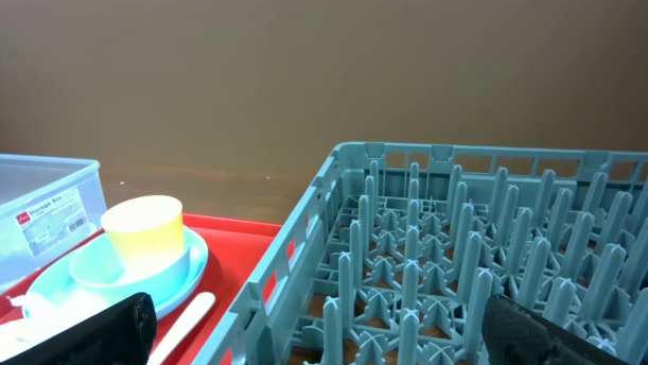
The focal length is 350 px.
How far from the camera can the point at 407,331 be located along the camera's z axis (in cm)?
22.5

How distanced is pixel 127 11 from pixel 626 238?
83.0cm

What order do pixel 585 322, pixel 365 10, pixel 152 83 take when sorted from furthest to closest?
pixel 152 83, pixel 365 10, pixel 585 322

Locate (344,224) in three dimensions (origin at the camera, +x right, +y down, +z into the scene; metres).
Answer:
(0.028, 0.059, 0.488)

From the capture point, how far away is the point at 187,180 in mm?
676

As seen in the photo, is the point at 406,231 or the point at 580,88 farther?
the point at 580,88

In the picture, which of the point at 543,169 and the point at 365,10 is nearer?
the point at 543,169

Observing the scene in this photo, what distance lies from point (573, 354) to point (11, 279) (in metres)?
0.525

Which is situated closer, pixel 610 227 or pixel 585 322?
pixel 585 322

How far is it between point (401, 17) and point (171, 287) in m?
0.491

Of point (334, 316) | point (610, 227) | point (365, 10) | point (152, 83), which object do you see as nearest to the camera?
point (334, 316)

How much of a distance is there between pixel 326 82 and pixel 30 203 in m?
0.446

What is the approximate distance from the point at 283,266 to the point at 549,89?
0.497 meters

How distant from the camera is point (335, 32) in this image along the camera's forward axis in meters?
0.559

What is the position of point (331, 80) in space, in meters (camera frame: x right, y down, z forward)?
(0.012, -0.176, 0.593)

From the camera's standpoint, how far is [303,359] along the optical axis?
0.302 meters

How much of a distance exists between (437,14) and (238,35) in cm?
32.8

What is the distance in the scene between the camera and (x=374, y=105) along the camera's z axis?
594mm

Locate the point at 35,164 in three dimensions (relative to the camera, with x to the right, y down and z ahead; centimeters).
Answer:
(-42.4, -2.6, 49.5)

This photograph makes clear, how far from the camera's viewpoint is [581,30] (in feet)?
1.616

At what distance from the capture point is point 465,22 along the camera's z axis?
1.696 feet

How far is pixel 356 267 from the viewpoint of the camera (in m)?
0.356

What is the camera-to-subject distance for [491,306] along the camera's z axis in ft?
0.303
